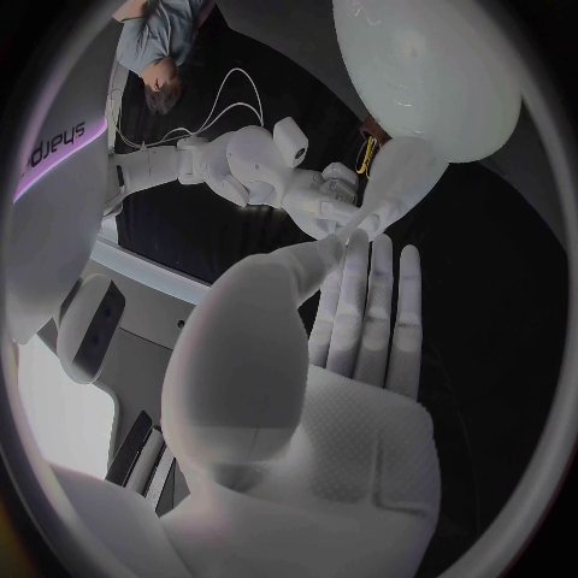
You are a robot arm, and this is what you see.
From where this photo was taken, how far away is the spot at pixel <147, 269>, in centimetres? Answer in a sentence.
The camera sees the spot at pixel <147, 269> at a depth of 122.9 centimetres.

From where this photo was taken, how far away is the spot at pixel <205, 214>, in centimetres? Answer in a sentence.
The spot at pixel <205, 214> appears at a camera distance of 103.6 centimetres.

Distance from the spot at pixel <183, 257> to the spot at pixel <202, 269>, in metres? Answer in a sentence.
The segment joining the spot at pixel <202, 269> and the spot at pixel <183, 257> has a length of 0.206 metres.

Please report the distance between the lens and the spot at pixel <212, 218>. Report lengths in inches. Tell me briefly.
The spot at pixel <212, 218> sits 41.7 inches from the camera.

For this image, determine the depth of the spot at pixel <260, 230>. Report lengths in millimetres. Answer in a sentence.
The distance between the lens and the spot at pixel <260, 230> is 1142 millimetres.

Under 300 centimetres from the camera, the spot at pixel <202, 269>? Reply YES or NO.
YES.

